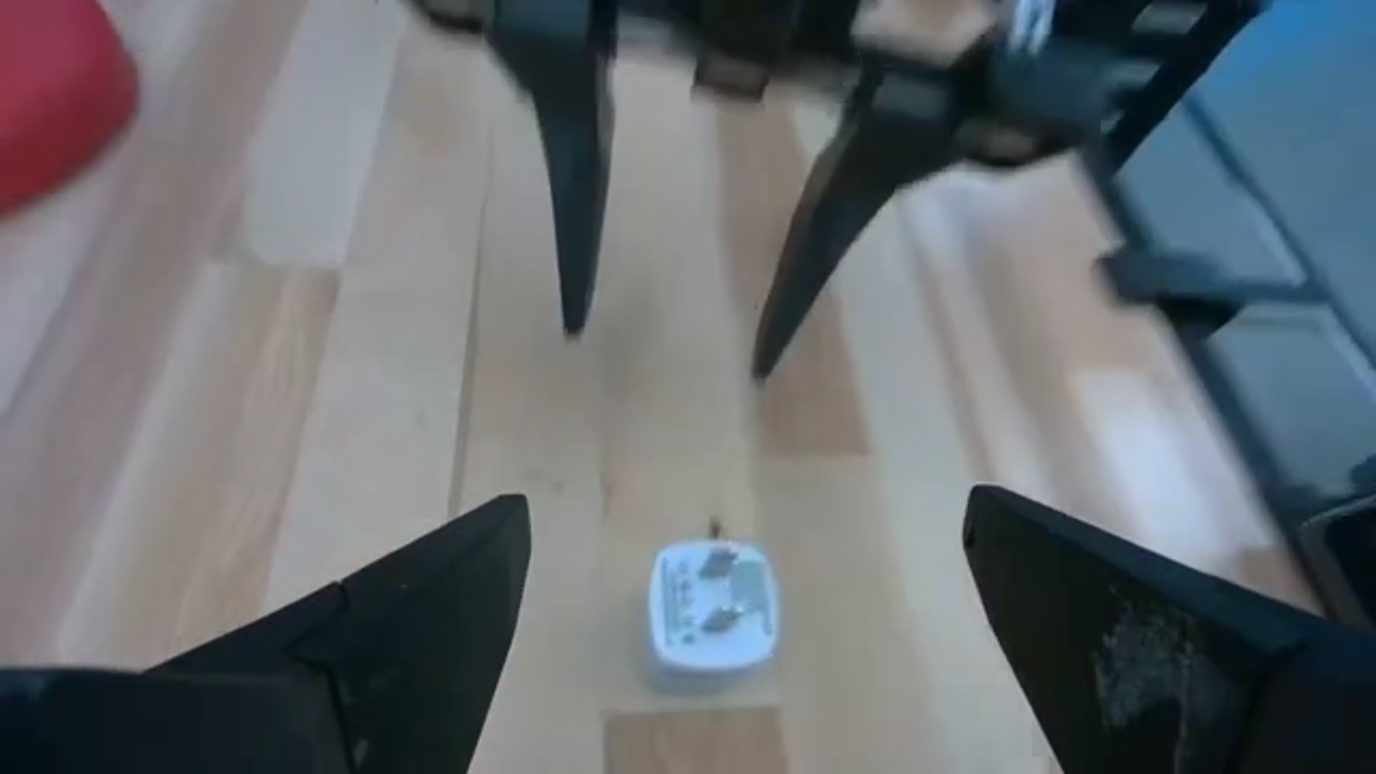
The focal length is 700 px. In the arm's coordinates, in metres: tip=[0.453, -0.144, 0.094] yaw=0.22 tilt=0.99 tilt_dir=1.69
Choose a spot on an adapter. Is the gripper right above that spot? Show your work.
Adapter: at (710, 609)
Where the gripper would land: (697, 636)
Offset right in the picture ~ 0.003 m
Offset up in the picture ~ 0.007 m
Picture right, in the arm's axes = (cos(yaw), sin(yaw)) = (cos(0.22), sin(0.22)) = (0.976, 0.218)
Picture up, in the arm's axes = (-sin(yaw), cos(yaw)) = (-0.218, 0.976)
Move = offset right * picture right + offset up * picture up = 0.003 * (0.976, 0.218) + 0.007 * (-0.218, 0.976) = (0.001, 0.007) m
Target = tip + move = (0.453, -0.144) + (0.001, 0.007) = (0.454, -0.137) m
Distance to move = sqrt(0.001**2 + 0.007**2) = 0.007 m
Lined up (within 0.02 m)? 0.007 < 0.02, so yes
